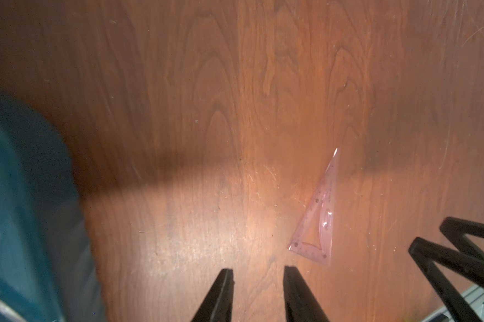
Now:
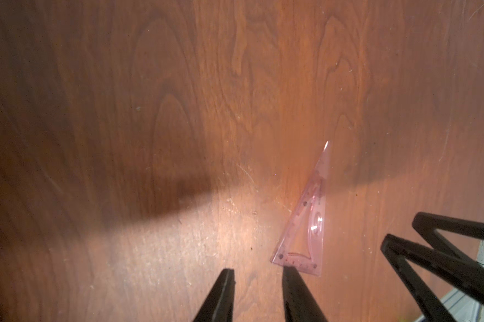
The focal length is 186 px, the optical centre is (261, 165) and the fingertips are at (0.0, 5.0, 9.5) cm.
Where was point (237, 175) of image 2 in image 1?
[264, 173]
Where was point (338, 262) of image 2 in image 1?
[345, 255]
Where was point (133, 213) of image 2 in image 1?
[187, 199]
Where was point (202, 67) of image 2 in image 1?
[241, 90]
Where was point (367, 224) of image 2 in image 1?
[372, 223]
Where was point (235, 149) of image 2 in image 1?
[262, 152]
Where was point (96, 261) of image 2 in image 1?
[159, 234]
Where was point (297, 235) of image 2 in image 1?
[310, 228]
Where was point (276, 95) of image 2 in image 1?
[295, 111]
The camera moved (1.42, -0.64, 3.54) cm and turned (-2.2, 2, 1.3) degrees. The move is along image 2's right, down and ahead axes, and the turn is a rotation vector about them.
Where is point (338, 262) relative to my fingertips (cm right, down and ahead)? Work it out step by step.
Same point in image 1: (345, 255)
Lens distortion: small
Without the rotation = (345, 255) rotated by (2.2, -2, -1.3) degrees = (338, 243)
Parallax in y = 243 - 262 = -19 px
Pixels from centre = 243 - 165 = 78 px
Depth = (focal length * move down - pixels from centre * move ahead) / parallax = (186 * (-0.64) - 78 * 3.54) / (-19) = (-119.04 - 276.12) / (-19) = -395.16 / (-19) = 20.8 cm
Right of the camera ~ 8.6 cm
Down from the camera ~ 10.2 cm
From the fingertips = (right, down, depth) - fingertips = (8.6, 10.2, 20.8) - (0.0, 5.0, 9.5) = (8.6, 5.2, 11.3) cm
Between the fingers? no
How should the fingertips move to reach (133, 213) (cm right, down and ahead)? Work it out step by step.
Same point in image 1: (187, 199)
Lens distortion: small
Without the rotation = (187, 199) rotated by (2.2, -2, -1.3) degrees = (181, 194)
Parallax in x = 181 - 133 = 48 px
Pixels from centre = 181 - 261 = -80 px
Depth = (focal length * move right - pixels from centre * move ahead) / parallax = (186 * 1.42 - (-80) * 3.54) / 48 = (264.12 - (-283.2)) / 48 = 547.32 / 48 = 11.4 cm
Right of the camera ~ -7.9 cm
Down from the camera ~ 2.7 cm
From the fingertips = (right, down, depth) - fingertips = (-7.9, 2.7, 11.4) - (0.0, 5.0, 9.5) = (-7.9, -2.3, 1.9) cm
Between the fingers? no
